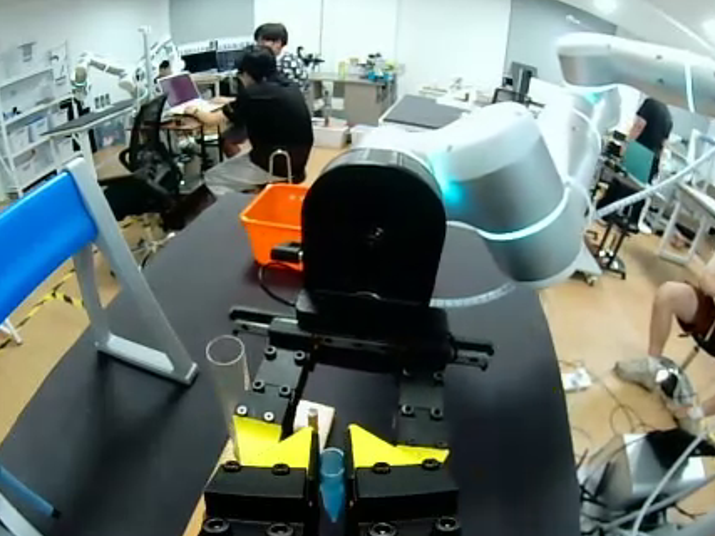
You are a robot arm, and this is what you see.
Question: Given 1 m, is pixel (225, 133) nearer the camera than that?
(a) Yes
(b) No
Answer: (b)

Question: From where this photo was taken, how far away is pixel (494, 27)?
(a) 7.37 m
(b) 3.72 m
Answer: (b)

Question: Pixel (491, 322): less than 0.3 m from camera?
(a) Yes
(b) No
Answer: (b)

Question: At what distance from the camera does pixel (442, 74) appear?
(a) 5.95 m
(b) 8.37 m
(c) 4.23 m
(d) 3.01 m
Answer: (c)

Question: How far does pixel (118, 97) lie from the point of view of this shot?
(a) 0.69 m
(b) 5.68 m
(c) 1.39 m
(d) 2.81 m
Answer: (d)

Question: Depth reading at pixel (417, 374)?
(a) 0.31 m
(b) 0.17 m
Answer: (b)

